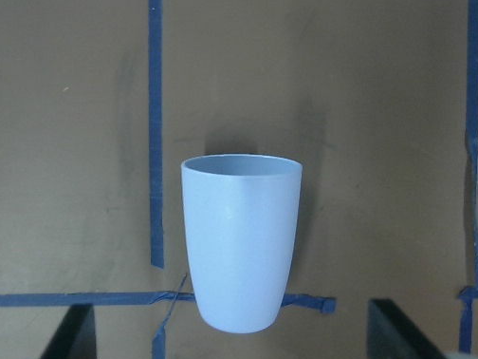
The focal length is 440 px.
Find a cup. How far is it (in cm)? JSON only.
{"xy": [241, 198], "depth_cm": 25.8}
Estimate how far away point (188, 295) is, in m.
0.33
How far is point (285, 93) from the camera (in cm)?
32.5
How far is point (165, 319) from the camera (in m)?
0.34
